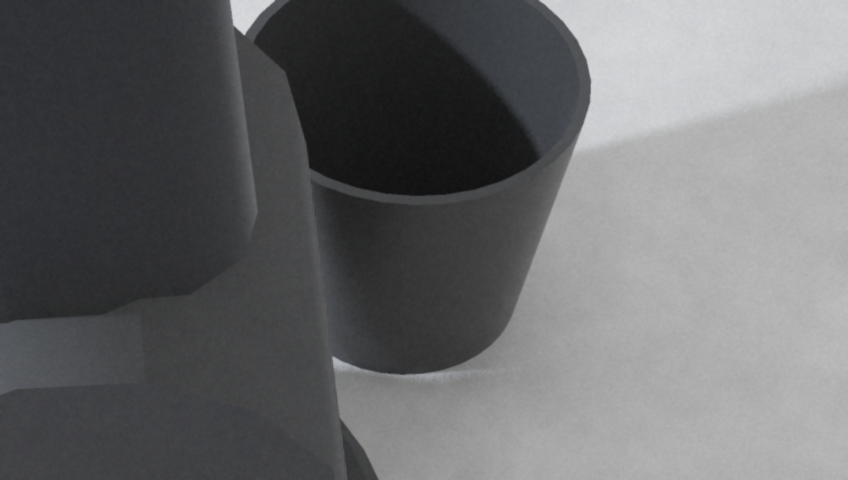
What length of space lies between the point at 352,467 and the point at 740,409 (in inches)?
4.78

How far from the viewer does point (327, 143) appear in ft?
2.423

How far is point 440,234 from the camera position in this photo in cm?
66.5

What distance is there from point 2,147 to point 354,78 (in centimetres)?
25.6

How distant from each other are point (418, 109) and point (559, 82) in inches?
2.12

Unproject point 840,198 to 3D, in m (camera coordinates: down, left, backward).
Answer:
(-0.012, -0.121, -0.775)

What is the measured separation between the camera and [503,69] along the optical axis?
0.723 meters

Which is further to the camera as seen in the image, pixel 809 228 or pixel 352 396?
pixel 809 228

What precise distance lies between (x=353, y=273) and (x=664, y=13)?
188mm

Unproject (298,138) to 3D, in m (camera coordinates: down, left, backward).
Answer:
(-0.023, 0.029, -0.613)

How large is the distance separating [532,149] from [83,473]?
0.229 meters

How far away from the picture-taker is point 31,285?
1.677 ft

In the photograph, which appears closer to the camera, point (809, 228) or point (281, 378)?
point (281, 378)

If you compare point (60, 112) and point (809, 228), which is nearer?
point (60, 112)

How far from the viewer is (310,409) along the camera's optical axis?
539mm

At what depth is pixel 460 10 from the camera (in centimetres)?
72.0

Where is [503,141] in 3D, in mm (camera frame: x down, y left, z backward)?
(-27, -22, -733)

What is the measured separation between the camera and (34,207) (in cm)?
49.6

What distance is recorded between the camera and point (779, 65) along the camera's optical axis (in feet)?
2.668

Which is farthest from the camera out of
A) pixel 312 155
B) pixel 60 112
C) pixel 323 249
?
pixel 312 155

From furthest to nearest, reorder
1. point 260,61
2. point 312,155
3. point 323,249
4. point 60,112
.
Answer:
point 312,155
point 323,249
point 260,61
point 60,112

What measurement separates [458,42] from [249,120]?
15.3 cm

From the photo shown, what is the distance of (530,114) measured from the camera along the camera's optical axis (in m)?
0.720
